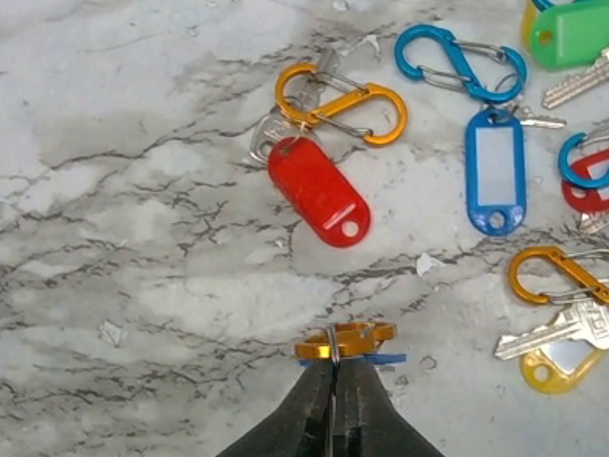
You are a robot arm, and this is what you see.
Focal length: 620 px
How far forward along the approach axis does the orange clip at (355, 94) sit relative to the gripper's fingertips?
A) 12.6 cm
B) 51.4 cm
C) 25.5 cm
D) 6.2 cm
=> A) 12.6 cm
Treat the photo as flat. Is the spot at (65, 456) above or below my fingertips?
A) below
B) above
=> A) below
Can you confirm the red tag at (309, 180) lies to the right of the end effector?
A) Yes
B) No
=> B) No
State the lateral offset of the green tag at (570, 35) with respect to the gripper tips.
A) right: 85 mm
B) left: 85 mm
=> A) right: 85 mm
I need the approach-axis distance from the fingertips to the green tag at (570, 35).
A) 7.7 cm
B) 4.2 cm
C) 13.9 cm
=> C) 13.9 cm
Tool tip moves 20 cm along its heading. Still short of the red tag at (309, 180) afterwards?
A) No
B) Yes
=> A) No
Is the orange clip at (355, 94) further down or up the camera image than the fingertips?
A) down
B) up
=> B) up
